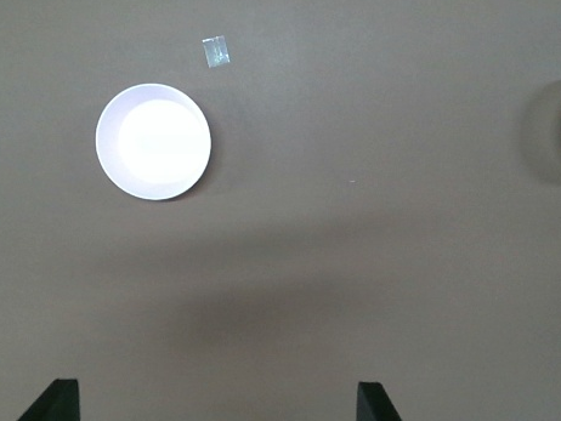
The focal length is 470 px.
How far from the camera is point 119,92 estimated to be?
1.666ft

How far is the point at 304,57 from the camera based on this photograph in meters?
0.514

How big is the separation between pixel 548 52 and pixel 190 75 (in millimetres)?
392

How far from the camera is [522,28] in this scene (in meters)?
0.524

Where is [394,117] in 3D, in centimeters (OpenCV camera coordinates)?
(12.5, -10.4, 53.2)

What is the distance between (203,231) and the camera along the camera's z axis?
54.1cm

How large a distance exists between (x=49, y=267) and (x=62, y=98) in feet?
0.644

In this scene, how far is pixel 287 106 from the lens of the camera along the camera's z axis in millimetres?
522

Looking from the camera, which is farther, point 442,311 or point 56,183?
point 442,311

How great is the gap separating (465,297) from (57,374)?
505 mm

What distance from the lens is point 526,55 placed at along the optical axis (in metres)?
0.529

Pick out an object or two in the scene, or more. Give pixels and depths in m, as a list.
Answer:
- pink bowl (153,143): 0.517 m

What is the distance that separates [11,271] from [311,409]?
40.2cm

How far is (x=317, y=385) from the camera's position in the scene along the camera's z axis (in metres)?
0.583

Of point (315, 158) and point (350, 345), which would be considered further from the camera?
point (350, 345)

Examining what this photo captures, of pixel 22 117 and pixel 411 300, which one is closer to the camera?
pixel 22 117

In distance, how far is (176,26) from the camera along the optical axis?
499 millimetres

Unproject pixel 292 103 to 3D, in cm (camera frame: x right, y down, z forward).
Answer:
(1.2, -11.8, 52.2)
